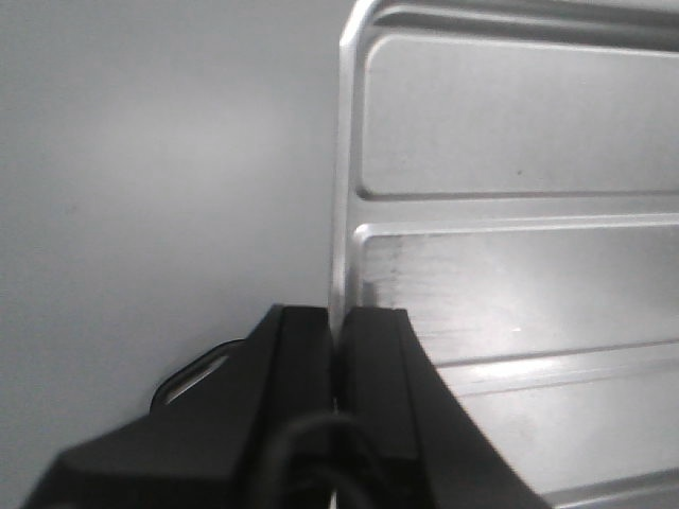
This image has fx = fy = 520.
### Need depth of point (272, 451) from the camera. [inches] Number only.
2.9

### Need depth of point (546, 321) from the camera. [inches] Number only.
6.6

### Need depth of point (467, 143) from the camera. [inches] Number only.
5.7

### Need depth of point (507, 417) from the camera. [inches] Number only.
6.6

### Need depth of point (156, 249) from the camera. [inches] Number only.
37.6

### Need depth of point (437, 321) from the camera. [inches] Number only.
6.1

